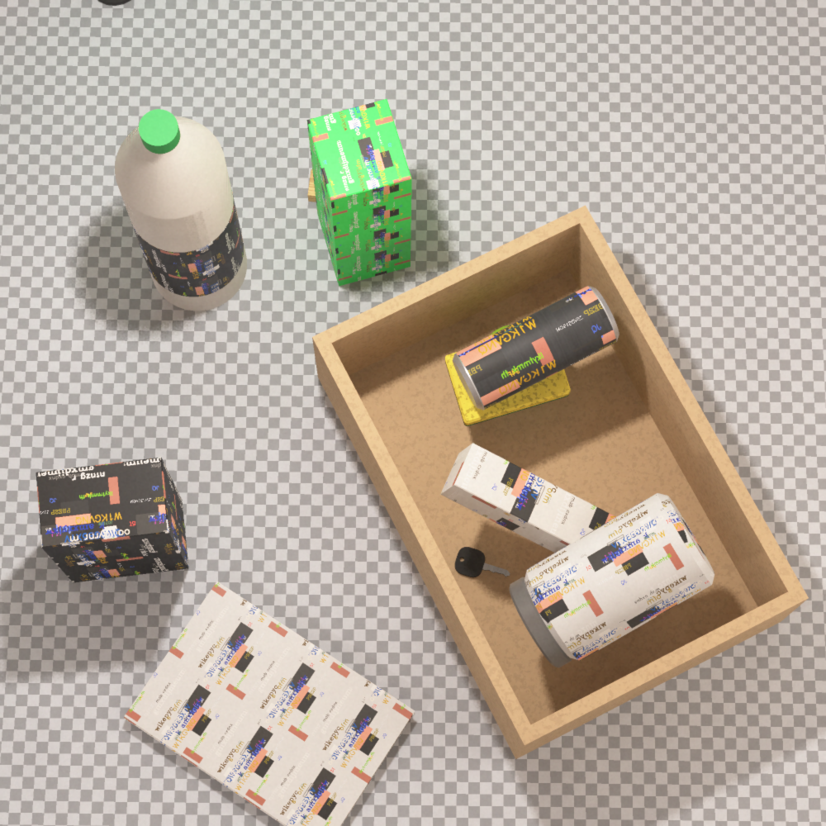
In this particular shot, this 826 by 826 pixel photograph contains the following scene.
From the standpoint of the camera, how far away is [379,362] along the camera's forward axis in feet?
5.782

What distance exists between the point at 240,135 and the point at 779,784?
75.6 cm

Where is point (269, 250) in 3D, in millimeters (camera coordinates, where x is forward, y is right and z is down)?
(1793, -131, -148)

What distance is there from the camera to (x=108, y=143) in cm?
181.9

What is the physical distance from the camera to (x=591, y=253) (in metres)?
1.686

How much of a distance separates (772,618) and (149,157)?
62.2 cm

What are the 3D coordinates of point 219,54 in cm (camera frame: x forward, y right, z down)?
(184.3, -18.2, -33.6)

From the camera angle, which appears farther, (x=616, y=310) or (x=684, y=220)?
(x=684, y=220)

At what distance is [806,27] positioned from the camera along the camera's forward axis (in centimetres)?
185.5

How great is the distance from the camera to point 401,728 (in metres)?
1.666

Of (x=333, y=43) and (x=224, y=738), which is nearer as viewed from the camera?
(x=224, y=738)

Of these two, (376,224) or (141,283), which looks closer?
(376,224)

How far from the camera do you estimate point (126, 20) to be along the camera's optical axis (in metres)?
1.852

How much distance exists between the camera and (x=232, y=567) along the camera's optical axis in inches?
67.55

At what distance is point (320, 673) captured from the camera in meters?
1.678

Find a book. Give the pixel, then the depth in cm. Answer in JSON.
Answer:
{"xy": [268, 714], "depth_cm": 166.9}

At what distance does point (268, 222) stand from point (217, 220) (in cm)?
19.9

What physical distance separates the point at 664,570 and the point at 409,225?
0.375m
